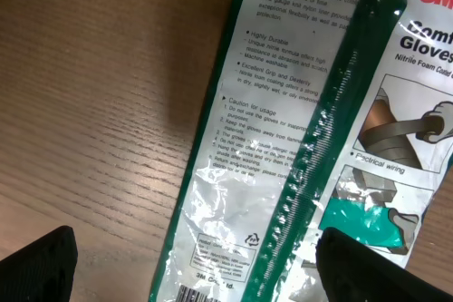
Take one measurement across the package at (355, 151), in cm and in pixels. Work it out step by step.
Physical span ~ 12.6 cm
Edge pixels: (204, 109), (443, 176)
Span in the image = sqrt((443 - 204)**2 + (176 - 109)**2) = 248 px
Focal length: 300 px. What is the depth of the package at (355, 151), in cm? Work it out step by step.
Depth = focal length * physical span / span in the image = 300 * 12.6 / 248 = 15.2 cm
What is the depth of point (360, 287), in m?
0.07
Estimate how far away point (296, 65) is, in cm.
14.1
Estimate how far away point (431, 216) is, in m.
0.17
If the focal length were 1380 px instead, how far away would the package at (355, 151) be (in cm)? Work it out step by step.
Depth = focal length * physical span / span in the image = 1380 * 12.6 / 248 = 70.1 cm
